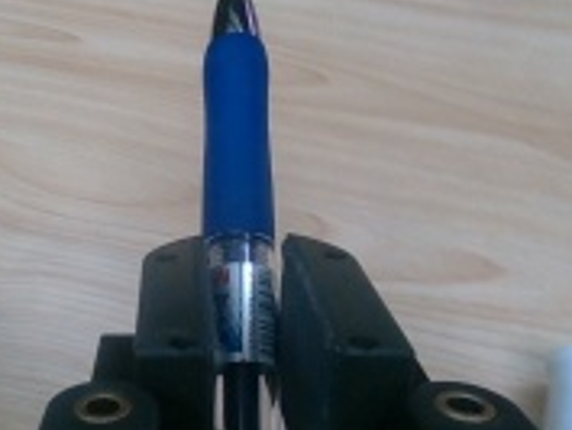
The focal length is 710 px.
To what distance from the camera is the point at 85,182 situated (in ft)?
0.754

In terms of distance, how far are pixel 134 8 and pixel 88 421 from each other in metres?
0.243

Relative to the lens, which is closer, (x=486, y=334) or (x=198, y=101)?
(x=486, y=334)

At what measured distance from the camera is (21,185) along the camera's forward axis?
22.9 cm

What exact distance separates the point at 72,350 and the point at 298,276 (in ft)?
0.384

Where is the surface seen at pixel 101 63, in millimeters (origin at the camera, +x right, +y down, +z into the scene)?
(-71, -58, 265)

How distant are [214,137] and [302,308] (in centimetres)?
6.0

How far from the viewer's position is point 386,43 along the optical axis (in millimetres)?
270

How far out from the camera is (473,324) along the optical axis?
0.201 meters

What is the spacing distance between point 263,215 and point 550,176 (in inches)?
5.33

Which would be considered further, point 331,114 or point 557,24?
point 557,24

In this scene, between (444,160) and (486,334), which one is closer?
(486,334)

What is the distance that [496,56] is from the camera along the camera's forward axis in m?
0.266

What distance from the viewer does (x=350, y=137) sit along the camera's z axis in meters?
0.242

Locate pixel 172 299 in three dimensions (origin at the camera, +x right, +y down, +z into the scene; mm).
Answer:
(-15, 11, 91)

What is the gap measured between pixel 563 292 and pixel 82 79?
177mm

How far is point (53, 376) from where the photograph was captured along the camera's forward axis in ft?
0.616

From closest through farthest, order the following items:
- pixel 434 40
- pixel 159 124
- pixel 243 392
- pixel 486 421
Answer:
pixel 486 421 → pixel 243 392 → pixel 159 124 → pixel 434 40

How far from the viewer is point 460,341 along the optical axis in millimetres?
198

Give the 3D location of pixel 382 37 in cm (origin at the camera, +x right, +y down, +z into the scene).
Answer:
(3.4, -6.5, 27.2)

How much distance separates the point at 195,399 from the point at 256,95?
0.290ft

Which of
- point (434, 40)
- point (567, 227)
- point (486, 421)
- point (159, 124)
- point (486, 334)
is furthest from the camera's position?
point (434, 40)

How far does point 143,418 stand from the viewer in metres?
0.070
